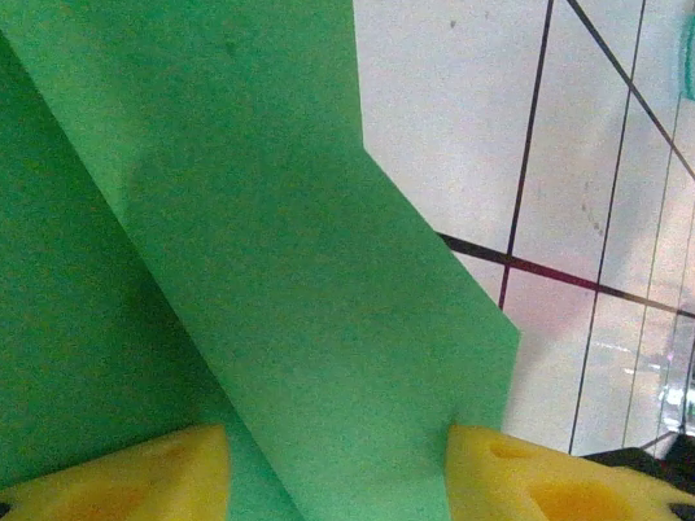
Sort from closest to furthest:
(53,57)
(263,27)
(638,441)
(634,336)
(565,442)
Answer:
(53,57) → (263,27) → (565,442) → (634,336) → (638,441)

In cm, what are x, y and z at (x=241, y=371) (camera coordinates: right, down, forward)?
(-1.9, 2.0, 9.1)

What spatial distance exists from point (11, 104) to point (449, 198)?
10.9cm

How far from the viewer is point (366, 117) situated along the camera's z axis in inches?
4.60

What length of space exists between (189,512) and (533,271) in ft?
0.52

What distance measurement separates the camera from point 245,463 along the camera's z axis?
0.319 feet

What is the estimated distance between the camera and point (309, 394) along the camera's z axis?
0.10 meters

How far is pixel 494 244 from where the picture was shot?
16.9 centimetres

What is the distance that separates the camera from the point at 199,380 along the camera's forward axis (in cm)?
9.0

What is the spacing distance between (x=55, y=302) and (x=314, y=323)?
0.04 m

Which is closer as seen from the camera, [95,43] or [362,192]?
[95,43]

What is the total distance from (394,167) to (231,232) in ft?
0.18

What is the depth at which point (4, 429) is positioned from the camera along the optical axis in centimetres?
6.9

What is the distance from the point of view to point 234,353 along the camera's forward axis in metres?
0.09

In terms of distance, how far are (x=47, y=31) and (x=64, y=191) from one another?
0.02m

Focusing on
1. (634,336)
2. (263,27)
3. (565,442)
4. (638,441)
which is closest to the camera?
(263,27)

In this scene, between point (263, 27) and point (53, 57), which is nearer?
point (53, 57)

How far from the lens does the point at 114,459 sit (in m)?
0.07

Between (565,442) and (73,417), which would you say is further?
(565,442)

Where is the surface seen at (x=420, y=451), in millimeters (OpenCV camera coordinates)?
(15, 40, 108)

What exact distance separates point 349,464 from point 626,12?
24.1 centimetres

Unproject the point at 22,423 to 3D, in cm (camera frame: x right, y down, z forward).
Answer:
(-4.6, 2.3, 7.0)

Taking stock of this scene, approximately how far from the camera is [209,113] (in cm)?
8.3
